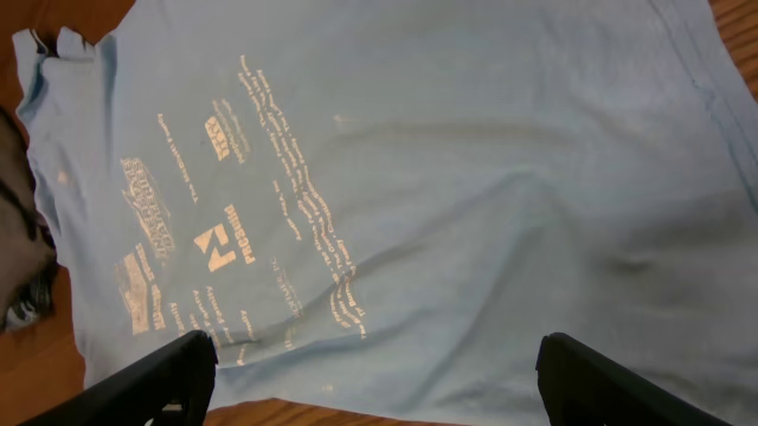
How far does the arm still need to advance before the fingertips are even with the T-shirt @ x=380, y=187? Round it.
about 18 cm
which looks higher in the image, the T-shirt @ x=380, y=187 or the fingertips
the T-shirt @ x=380, y=187
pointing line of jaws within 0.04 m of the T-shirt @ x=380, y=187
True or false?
true
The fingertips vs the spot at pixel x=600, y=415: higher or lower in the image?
higher
